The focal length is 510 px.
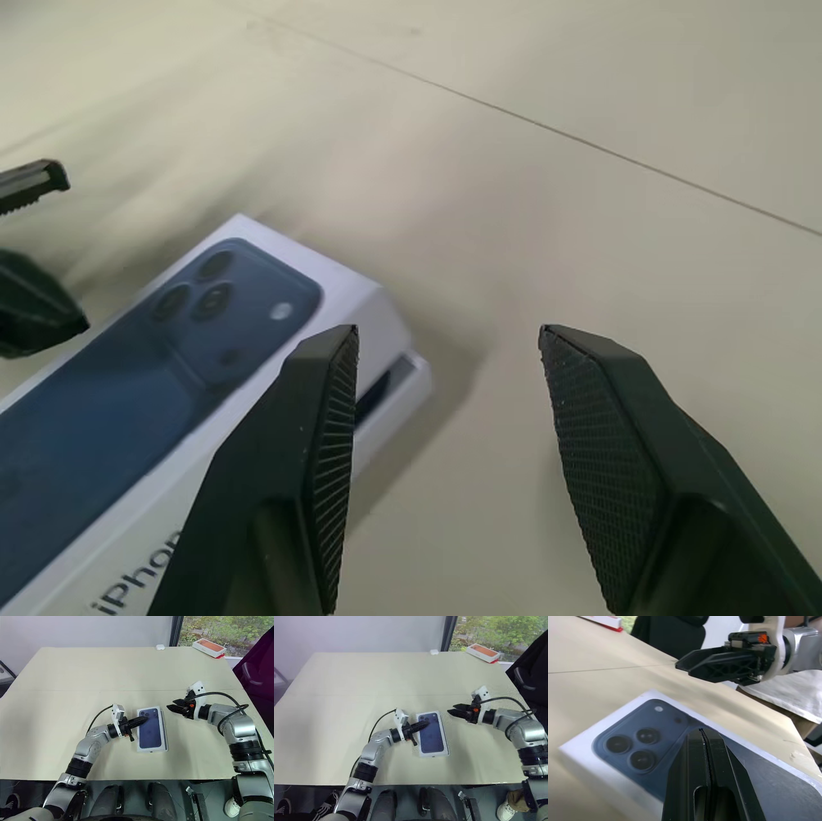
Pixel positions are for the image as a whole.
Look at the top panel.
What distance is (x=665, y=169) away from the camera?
0.203 meters

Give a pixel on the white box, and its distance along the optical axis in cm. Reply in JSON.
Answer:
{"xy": [386, 392], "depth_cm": 15.6}

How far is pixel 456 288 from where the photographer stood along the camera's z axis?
189 mm

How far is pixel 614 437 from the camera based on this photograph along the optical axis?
68 millimetres

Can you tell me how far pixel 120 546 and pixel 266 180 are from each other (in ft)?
0.596

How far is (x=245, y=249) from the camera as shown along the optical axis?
175mm

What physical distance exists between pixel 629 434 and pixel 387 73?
0.888ft

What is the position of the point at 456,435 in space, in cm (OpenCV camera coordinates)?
(1.6, 3.9, 15.3)

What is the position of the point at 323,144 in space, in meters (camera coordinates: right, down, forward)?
(-0.041, -0.084, 0.260)

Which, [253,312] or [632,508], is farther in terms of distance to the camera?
[253,312]

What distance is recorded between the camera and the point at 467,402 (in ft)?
0.524

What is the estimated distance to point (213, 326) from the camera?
0.157 m

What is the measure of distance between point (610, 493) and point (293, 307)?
105 mm

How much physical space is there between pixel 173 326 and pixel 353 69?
8.03 inches

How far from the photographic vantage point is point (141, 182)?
10.89 inches

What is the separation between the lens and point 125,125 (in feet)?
1.044

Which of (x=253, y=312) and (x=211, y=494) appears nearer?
(x=211, y=494)

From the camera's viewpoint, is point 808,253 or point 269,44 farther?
point 269,44
